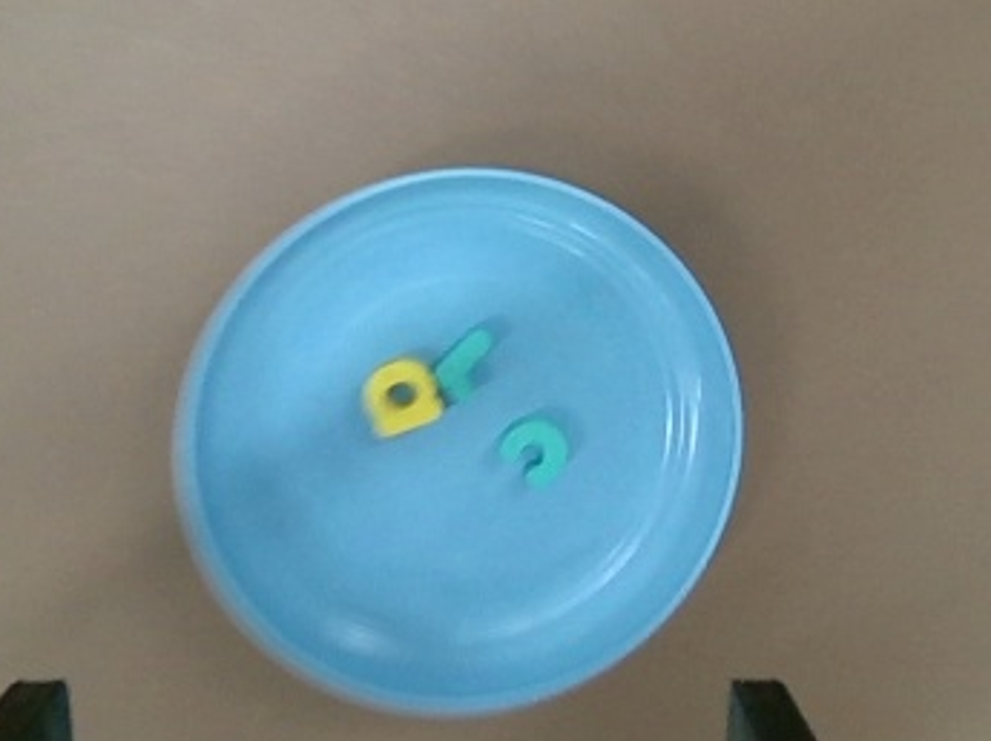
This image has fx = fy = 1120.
Where's the blue plate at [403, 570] relative to the claw, left or right?
Left
how far do I still have to push forward to be even with the blue plate
About 24.1 cm
